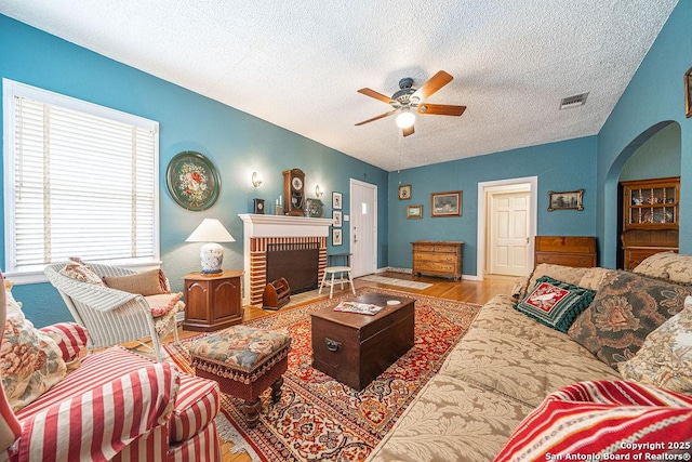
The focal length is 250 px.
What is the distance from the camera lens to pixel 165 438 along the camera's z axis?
30.7 inches

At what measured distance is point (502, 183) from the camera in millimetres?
4953

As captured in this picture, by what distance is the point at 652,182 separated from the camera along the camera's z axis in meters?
3.47

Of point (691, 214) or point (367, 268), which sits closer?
point (691, 214)

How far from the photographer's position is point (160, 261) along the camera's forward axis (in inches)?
106

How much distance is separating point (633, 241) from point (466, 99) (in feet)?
10.7

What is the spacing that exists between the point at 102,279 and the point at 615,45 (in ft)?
15.4

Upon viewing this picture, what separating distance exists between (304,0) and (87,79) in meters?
2.15

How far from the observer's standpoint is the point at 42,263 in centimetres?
211

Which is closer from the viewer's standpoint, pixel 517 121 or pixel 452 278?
pixel 517 121

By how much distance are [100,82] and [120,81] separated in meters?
0.16

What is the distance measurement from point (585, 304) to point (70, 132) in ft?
13.8

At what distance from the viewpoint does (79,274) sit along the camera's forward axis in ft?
5.68

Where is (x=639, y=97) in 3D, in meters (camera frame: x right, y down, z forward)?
(2.76, -1.25, 2.36)

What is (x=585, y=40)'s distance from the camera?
208 centimetres

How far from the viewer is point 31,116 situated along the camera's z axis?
6.73ft

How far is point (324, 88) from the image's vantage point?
111 inches

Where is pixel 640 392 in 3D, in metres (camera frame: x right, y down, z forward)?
(0.57, 0.31, 0.48)

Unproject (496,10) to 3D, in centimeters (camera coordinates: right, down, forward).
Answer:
(109, -160, 181)

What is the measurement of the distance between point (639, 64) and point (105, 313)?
4.88m

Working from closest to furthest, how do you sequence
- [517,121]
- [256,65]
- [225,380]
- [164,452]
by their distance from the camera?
1. [164,452]
2. [225,380]
3. [256,65]
4. [517,121]

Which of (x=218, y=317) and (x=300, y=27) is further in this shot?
(x=218, y=317)

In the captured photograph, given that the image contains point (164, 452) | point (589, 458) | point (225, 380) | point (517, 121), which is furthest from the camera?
point (517, 121)
